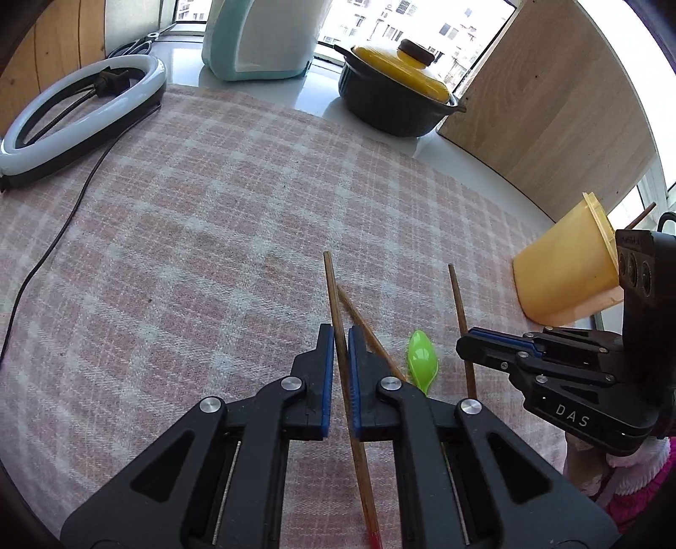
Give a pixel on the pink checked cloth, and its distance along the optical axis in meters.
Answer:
[190, 237], 0.152 meters

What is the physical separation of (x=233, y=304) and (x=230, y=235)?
0.160 ft

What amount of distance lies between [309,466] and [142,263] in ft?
0.524

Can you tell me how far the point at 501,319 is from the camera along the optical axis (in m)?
0.226

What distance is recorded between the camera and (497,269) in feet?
0.851

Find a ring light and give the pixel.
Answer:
(81, 122)

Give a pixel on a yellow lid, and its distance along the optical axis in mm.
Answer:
[396, 65], 228 mm

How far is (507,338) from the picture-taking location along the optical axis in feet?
0.457

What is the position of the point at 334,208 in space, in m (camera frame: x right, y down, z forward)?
(-0.003, -0.047, 0.207)

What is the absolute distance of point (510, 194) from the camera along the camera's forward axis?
15.66 inches

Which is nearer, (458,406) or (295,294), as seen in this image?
(458,406)

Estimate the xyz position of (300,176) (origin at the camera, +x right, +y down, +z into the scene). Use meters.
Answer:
(-0.032, -0.076, 0.210)

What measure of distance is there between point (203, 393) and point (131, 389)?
1.80 inches

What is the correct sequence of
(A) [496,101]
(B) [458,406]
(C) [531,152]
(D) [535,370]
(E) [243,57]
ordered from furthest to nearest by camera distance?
(C) [531,152], (A) [496,101], (E) [243,57], (D) [535,370], (B) [458,406]

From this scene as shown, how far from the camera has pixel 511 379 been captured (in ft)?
0.370

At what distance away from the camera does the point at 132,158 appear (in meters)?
0.156

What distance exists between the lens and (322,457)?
0.398 feet

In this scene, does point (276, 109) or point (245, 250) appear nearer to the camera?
point (245, 250)

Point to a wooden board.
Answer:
[557, 106]

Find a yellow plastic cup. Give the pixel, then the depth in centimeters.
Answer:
(562,274), 19.6 centimeters

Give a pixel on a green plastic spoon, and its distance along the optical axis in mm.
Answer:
(421, 356), 167 mm

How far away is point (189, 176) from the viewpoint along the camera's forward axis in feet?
0.560

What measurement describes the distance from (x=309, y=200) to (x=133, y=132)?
19.4cm
